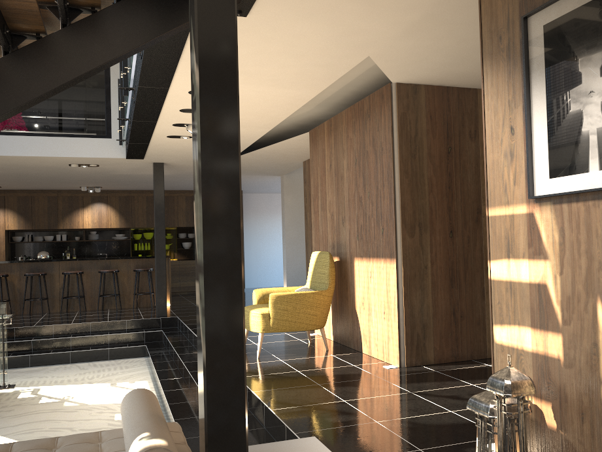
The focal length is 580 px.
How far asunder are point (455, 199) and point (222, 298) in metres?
3.77

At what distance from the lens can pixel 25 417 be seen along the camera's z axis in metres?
6.11

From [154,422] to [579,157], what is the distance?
7.00ft

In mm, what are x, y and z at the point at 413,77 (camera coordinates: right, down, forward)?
(1040, -1371, 5351)

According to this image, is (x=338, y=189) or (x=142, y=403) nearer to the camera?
(x=142, y=403)

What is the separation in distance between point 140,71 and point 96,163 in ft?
18.5

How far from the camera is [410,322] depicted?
5448 mm

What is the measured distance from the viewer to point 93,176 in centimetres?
1184

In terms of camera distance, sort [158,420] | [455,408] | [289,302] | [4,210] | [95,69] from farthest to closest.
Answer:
1. [4,210]
2. [289,302]
3. [455,408]
4. [95,69]
5. [158,420]

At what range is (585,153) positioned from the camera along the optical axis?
2.51 metres

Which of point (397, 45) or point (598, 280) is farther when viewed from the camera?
point (397, 45)

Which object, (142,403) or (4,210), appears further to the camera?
(4,210)

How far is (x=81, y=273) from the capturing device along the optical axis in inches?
443

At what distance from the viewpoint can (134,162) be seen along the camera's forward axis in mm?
10131

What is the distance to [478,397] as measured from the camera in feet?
9.52

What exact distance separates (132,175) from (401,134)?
7774 millimetres

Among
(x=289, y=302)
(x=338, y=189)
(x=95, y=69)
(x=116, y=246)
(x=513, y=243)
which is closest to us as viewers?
(x=513, y=243)

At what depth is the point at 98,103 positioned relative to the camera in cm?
3004

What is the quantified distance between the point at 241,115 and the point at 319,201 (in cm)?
150

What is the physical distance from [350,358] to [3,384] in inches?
183

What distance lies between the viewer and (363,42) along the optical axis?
438cm

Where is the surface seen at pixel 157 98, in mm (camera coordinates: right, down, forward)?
(-1431, -1269, 5806)

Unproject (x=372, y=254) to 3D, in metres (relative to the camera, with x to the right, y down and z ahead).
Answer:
(0.73, 0.29, 5.93)
